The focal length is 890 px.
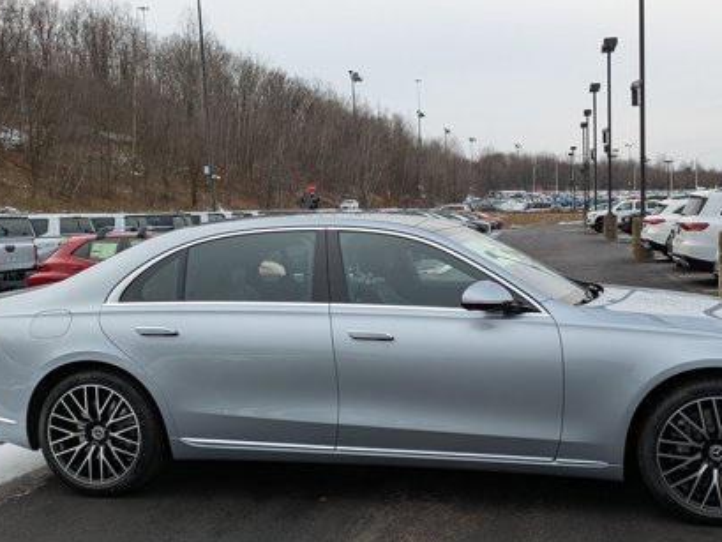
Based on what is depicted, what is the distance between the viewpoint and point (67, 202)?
49948 mm

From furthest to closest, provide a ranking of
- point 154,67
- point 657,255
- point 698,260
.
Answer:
point 154,67, point 657,255, point 698,260

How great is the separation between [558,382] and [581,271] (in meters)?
16.4

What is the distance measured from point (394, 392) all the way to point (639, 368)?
1236mm

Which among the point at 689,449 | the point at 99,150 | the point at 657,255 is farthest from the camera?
the point at 99,150

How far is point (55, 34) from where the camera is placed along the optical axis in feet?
190

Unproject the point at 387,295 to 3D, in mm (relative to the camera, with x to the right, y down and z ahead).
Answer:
(142, 132, 4743)

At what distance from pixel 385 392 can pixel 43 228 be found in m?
17.1

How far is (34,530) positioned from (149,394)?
89cm

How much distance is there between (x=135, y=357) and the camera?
4.97m

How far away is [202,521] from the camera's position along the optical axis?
15.3ft

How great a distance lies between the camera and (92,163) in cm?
5309

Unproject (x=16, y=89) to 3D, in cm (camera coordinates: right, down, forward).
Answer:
(-1884, -995, 5101)

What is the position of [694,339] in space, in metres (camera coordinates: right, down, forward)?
(1.63, 0.33, 4.24)

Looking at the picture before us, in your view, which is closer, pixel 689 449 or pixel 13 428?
pixel 689 449

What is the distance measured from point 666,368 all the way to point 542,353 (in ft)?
1.96

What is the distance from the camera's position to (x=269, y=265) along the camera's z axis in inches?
197

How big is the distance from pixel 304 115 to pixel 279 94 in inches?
118

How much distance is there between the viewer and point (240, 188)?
223ft

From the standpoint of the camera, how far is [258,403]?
15.7 feet

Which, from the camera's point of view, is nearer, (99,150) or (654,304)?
(654,304)

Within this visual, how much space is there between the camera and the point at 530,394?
436cm

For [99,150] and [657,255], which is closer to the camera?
[657,255]
